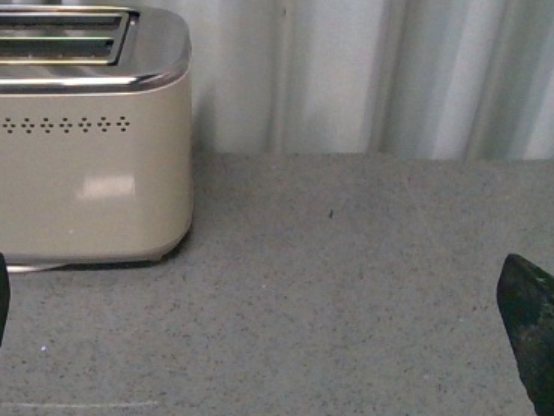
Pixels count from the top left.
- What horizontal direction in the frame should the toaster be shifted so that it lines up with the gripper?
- right
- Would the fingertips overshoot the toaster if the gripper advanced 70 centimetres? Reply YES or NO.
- YES
